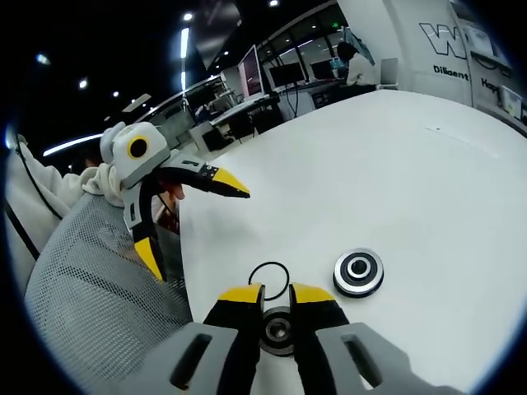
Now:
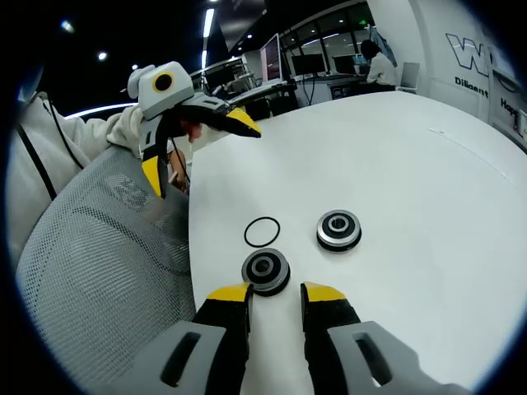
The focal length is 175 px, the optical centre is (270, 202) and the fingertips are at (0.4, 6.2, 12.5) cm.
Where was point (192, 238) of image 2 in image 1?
[187, 277]
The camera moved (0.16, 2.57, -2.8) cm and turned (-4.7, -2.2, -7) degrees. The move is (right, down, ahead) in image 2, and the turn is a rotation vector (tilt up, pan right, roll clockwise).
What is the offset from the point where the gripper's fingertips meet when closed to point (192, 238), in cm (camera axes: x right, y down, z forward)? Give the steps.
Match in image 1: (187, 277)
Lens distortion: too large to triangulate
Depth by eye ~ 22.8 cm
Right of the camera ~ -11.1 cm
Down from the camera ~ 5.1 cm
From the fingertips = (right, down, depth) - fingertips = (-11.1, 5.1, 22.8) - (0.4, 6.2, 12.5) = (-11.5, -1.1, 10.3) cm
Would the fingertips close on that exact spot? no
